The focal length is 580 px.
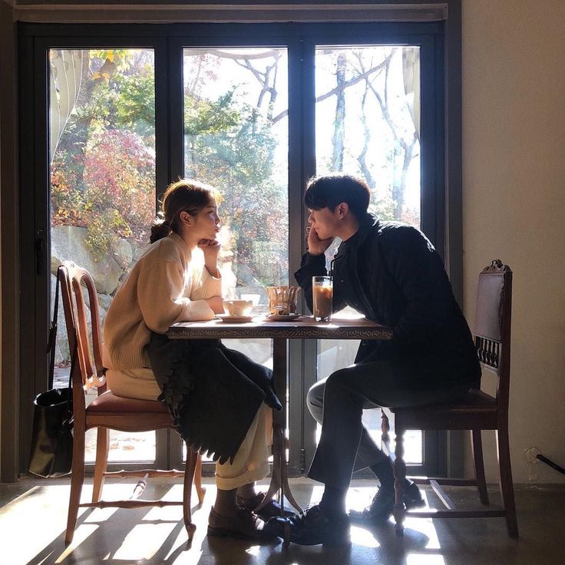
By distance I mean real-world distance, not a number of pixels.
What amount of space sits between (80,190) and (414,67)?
172 cm

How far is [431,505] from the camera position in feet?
7.89

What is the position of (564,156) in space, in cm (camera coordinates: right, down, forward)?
(130, -58, 265)

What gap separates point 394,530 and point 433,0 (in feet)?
7.64

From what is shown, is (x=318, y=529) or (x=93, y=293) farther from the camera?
(x=93, y=293)

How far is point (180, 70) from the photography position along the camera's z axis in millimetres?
2768

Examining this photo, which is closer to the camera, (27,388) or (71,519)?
(71,519)

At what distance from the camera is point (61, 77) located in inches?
110

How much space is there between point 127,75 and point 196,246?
1.06 m

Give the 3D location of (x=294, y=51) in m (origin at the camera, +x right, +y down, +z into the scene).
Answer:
(0.06, -1.10, 2.76)

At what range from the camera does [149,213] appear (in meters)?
2.81

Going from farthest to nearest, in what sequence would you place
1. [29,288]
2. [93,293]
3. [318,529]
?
1. [29,288]
2. [93,293]
3. [318,529]

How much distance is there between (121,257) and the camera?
281 centimetres

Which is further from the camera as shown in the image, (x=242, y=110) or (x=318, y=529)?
(x=242, y=110)

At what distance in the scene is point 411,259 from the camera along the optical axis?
6.61 feet

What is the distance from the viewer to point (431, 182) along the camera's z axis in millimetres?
2766

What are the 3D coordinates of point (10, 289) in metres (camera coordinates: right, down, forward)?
(-1.27, 0.03, 2.70)

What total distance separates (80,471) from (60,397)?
27 cm

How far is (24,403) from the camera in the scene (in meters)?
2.77

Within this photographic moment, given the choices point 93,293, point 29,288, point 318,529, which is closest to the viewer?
point 318,529

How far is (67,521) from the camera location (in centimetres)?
202

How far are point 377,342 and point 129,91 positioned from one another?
1.70 m

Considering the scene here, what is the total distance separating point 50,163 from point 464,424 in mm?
2199
